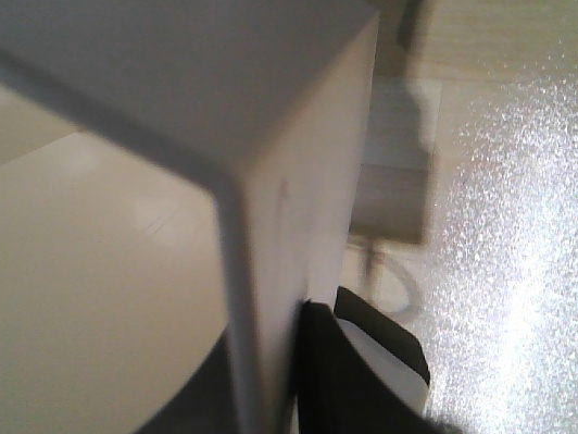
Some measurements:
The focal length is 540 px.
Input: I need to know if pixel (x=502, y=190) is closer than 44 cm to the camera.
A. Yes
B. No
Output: B
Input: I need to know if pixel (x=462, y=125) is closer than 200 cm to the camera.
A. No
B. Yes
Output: B
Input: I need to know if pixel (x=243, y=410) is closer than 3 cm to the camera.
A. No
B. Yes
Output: A
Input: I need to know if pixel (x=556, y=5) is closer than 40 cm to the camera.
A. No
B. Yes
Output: A
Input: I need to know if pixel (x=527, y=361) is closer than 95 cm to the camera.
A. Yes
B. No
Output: A
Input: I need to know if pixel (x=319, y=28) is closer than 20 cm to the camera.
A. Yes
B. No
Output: A
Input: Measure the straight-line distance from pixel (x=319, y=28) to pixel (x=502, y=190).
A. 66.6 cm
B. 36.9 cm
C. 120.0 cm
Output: A
